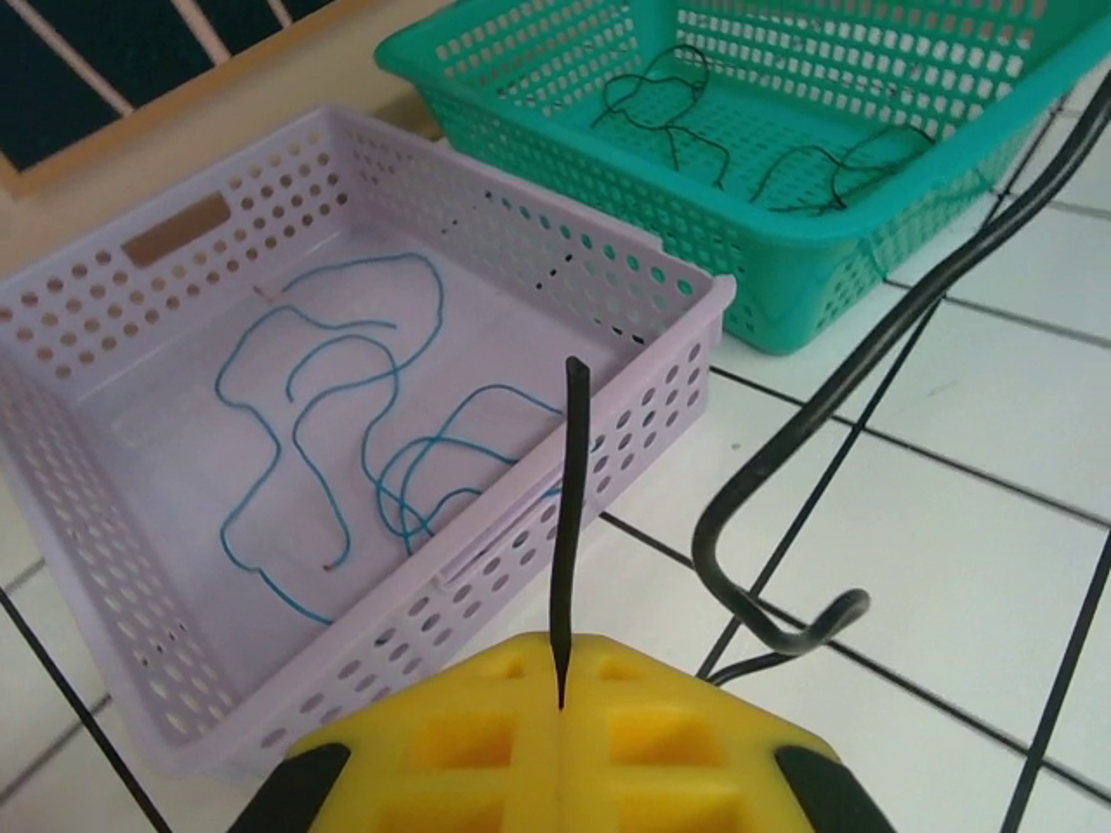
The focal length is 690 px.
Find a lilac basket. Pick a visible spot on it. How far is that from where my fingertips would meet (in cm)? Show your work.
Where the fingertips would meet: pixel (562, 670), depth ≈ 9.4 cm
Lilac basket: pixel (660, 400), depth ≈ 28.4 cm
Forward = object depth - fingertip depth = 28.4 - 9.4 = 19.0 cm
Right of the fingertips ≈ 4.3 cm
Down from the fingertips ≈ -4.3 cm
Distance = sqrt(forward^2 + right^2 + down^2) = sqrt(19.0^2 + 4.3^2 + (-4.3)^2) = 19.9 cm
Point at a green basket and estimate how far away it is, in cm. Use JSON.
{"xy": [573, 165], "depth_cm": 31.9}
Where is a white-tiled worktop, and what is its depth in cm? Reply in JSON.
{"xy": [972, 573], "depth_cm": 26.0}
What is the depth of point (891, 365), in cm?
33.1
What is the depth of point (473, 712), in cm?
7.1
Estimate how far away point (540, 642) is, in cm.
8.8
